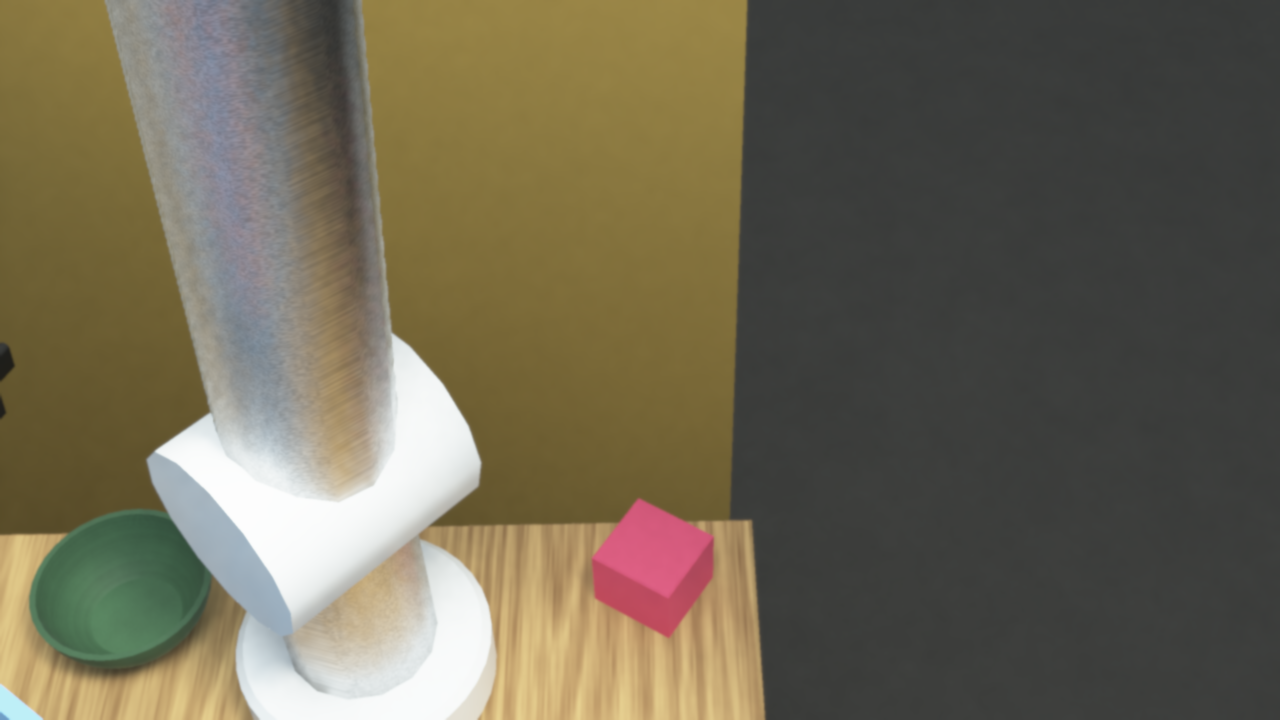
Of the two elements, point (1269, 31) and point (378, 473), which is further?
point (1269, 31)

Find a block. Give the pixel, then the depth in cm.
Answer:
[653,567], 76.3 cm

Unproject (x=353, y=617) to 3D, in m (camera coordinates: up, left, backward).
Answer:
(-0.108, 0.120, -0.674)

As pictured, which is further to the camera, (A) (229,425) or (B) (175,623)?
(B) (175,623)

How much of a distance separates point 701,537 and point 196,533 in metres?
0.24

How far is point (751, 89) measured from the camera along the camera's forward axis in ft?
7.86

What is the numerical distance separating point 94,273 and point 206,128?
709 mm

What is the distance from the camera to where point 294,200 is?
0.47 m

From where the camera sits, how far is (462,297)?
1.13m

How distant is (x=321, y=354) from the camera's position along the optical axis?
0.54 metres

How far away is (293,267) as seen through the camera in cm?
49.7

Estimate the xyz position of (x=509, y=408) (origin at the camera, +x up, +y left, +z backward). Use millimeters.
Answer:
(-37, 99, -1220)

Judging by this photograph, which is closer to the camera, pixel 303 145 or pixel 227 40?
pixel 227 40

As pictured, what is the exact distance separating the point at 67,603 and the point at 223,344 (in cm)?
31.7

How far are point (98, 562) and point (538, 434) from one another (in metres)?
0.49

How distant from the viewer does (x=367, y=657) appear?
69.8 centimetres

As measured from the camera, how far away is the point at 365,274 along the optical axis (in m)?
0.53

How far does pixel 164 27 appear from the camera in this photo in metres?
0.42
